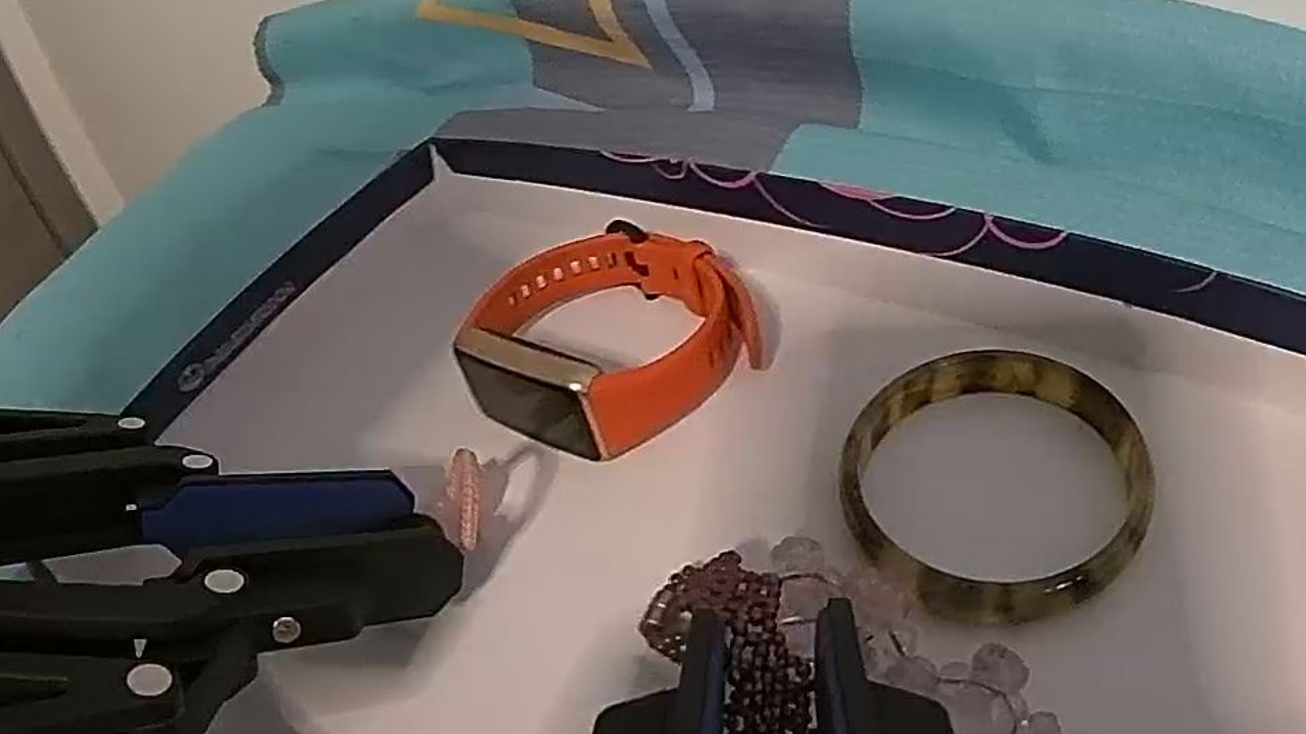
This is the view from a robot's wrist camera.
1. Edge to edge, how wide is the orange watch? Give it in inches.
About 2.6 inches
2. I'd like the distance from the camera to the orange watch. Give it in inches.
About 6.7 inches
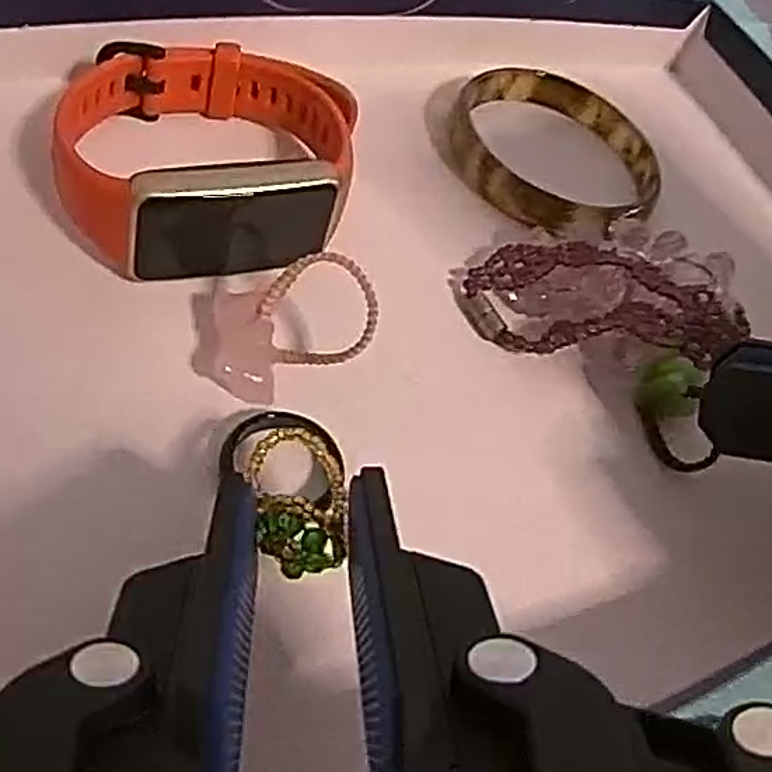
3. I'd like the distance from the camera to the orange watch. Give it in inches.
About 6.7 inches
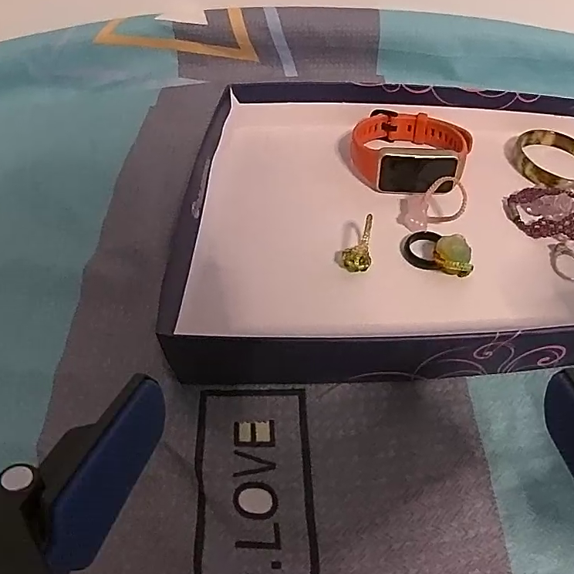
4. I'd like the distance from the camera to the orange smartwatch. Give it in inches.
About 9.5 inches
